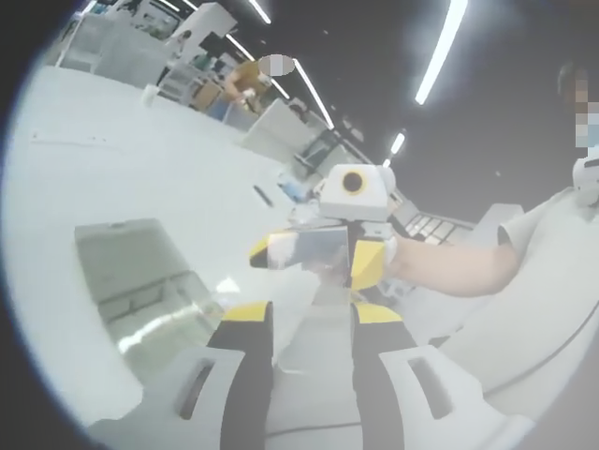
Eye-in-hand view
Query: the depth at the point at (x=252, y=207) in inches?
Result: 25
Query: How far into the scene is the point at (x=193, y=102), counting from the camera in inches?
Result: 124
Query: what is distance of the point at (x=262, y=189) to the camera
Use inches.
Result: 33
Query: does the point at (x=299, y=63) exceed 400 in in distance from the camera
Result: No
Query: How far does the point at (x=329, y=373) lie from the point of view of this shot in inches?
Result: 10
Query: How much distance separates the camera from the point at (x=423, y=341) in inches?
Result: 62
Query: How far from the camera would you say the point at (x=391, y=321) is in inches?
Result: 3
